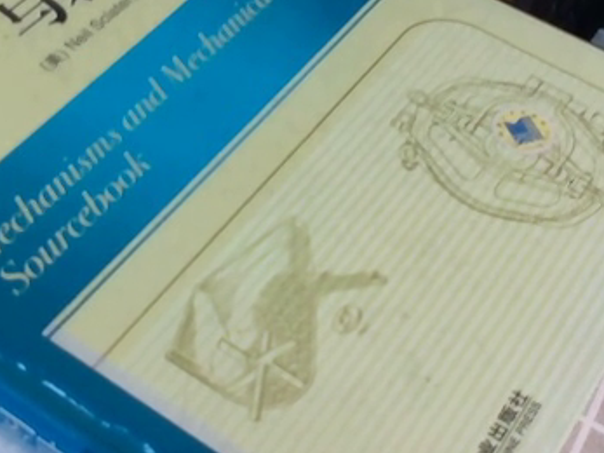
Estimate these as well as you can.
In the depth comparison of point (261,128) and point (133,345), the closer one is point (133,345).
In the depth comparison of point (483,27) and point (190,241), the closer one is point (190,241).
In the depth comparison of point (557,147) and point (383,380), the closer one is point (383,380).
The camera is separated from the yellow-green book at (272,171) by 28.5 cm.
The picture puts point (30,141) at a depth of 28.2 cm.
